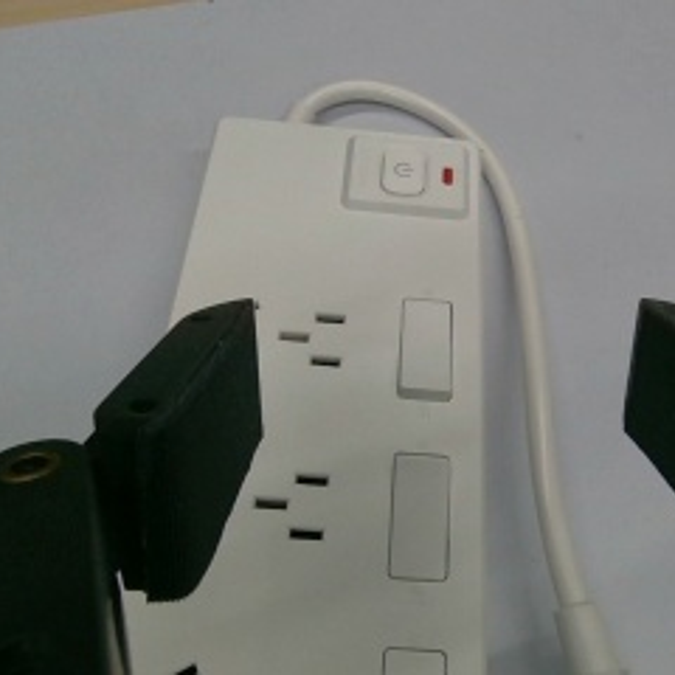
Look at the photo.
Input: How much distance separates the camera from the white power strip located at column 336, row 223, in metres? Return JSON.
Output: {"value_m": 0.180}
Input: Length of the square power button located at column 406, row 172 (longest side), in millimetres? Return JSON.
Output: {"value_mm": 38}
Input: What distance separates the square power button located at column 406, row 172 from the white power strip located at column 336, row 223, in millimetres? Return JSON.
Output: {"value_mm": 28}
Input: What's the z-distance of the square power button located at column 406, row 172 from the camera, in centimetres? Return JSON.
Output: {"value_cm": 18.8}
